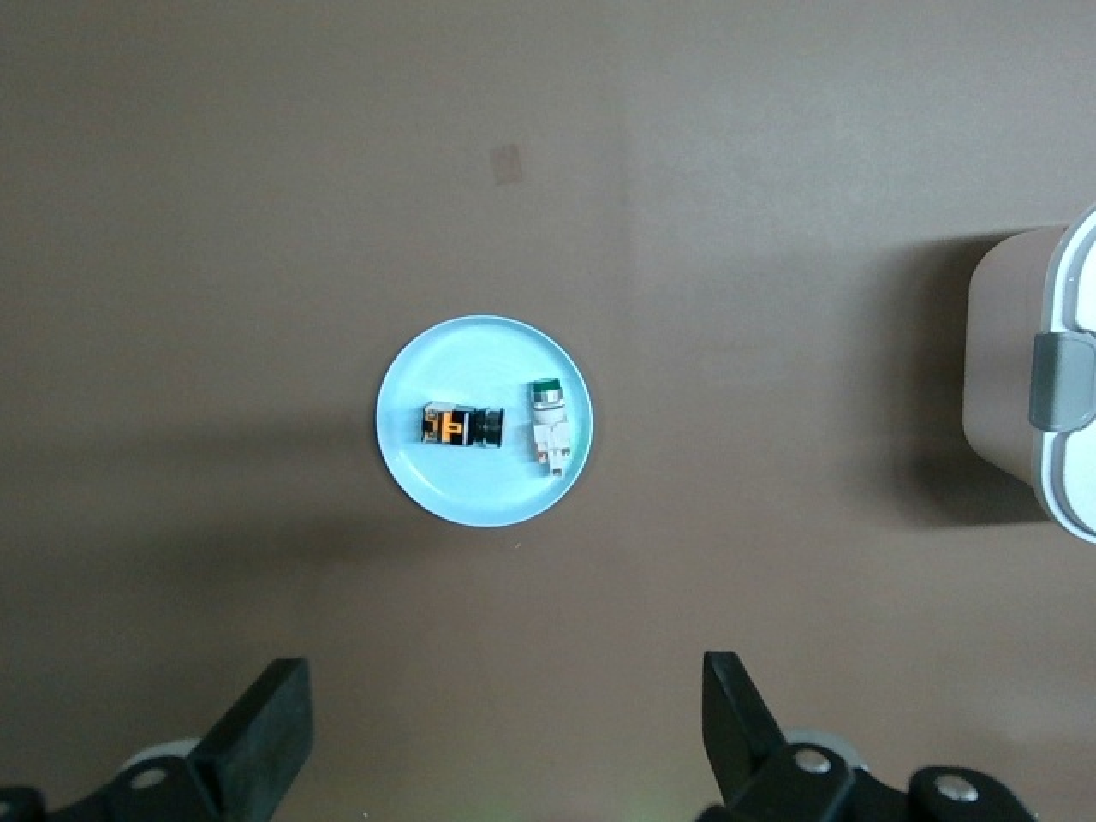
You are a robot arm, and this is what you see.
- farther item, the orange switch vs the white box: The orange switch.
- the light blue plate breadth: 18.4 cm.
